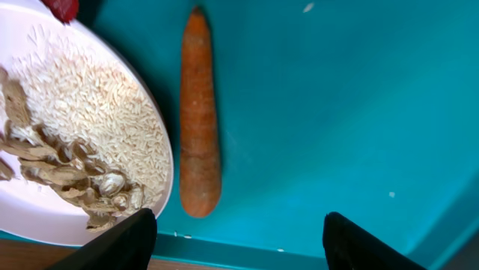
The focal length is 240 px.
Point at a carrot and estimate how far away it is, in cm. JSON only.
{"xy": [200, 171], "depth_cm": 15.2}
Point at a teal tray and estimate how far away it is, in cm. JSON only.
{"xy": [346, 83], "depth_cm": 14.4}
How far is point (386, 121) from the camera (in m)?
0.154
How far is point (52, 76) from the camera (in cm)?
13.9
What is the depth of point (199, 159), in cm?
14.8
